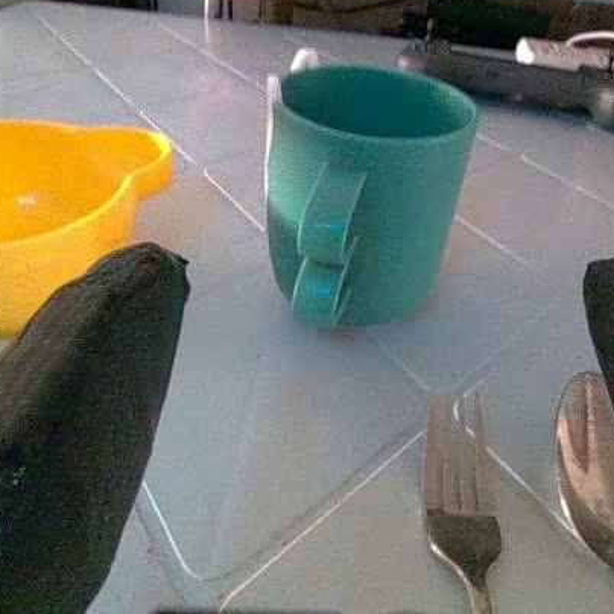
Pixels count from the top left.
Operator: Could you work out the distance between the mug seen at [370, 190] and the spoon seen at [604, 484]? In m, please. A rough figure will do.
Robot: about 0.11 m
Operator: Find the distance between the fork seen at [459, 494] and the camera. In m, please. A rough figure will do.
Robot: about 0.18 m
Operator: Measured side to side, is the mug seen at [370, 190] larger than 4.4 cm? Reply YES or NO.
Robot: YES
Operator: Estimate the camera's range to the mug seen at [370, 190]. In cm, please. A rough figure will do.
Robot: about 20 cm
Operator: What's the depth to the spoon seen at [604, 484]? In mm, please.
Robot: about 180 mm
